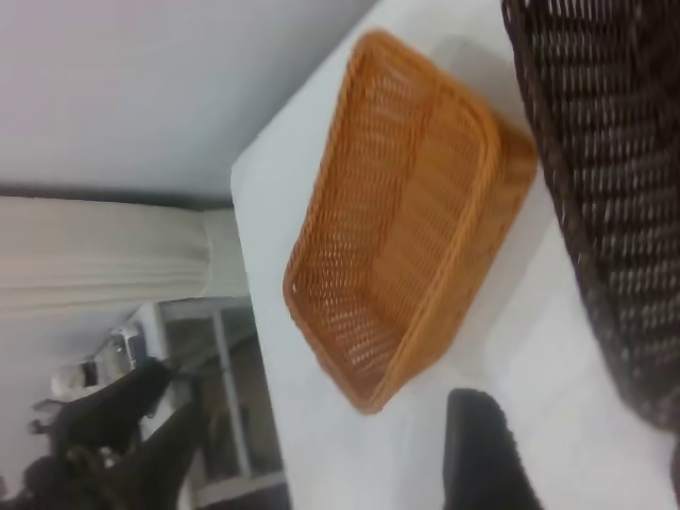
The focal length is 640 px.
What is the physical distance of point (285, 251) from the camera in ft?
2.661

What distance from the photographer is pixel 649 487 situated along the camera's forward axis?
1.410 ft

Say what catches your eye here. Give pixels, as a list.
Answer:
- black basket (606, 191)
- pale curtain (97, 260)

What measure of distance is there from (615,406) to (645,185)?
15.8cm

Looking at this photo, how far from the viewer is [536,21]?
14.77 inches

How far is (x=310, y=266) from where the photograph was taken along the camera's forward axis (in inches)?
24.35

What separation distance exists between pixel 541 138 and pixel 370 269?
0.305 meters

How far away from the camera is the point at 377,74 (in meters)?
0.525

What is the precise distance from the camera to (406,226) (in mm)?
598

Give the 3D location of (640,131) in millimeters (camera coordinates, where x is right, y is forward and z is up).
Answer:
(182, 389, 77)

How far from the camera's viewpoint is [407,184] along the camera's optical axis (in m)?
0.596

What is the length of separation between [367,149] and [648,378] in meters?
0.310

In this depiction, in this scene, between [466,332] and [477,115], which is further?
[466,332]

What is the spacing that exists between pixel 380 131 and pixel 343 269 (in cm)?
14.6

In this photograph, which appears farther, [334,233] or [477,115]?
[334,233]

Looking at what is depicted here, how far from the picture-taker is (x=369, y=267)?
64.4 cm

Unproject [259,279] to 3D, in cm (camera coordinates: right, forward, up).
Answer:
(-10.1, 87.2, -2.6)
